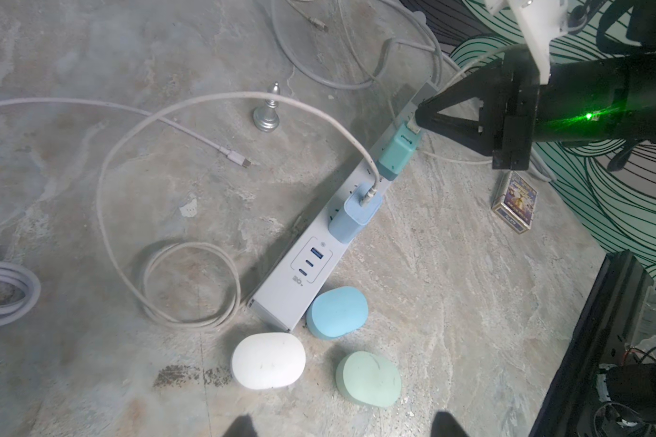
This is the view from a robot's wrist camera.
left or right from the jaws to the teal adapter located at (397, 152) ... Right
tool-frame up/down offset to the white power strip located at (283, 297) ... Down 7.5 cm
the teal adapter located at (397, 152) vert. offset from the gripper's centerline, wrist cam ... Up 1.7 cm
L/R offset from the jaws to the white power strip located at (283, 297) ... Left 5.0 cm
